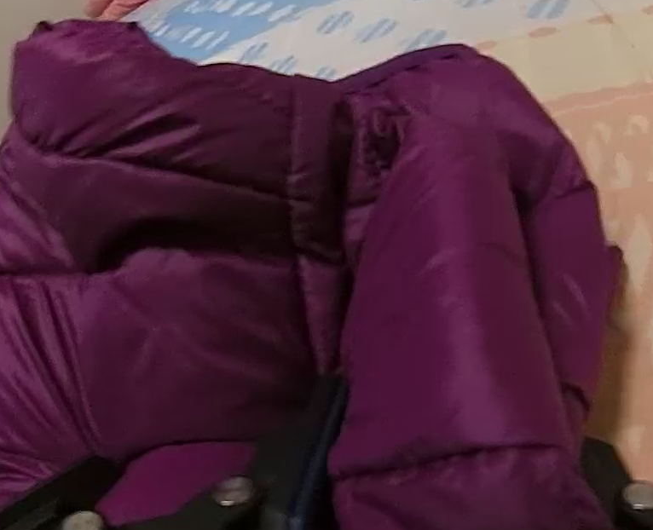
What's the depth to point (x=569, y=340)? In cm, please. 9.6 cm
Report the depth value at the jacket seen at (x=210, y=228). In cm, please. 12.9 cm
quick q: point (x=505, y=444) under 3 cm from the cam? no
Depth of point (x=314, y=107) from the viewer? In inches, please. 5.2 in
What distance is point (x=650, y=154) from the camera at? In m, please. 0.146 m
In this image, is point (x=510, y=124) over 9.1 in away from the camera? no
